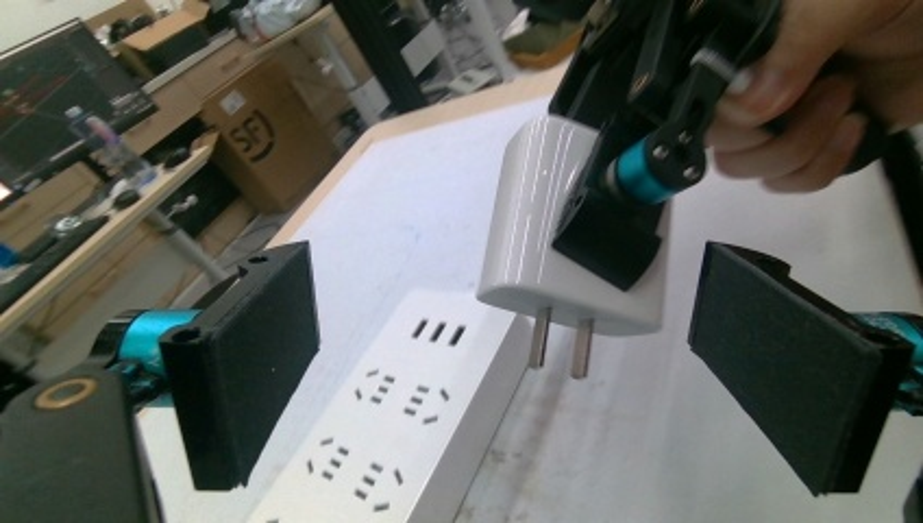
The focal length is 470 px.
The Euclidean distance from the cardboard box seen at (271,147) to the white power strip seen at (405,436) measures 317.8 cm.
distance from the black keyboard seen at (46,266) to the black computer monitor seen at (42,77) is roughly 75.6 cm
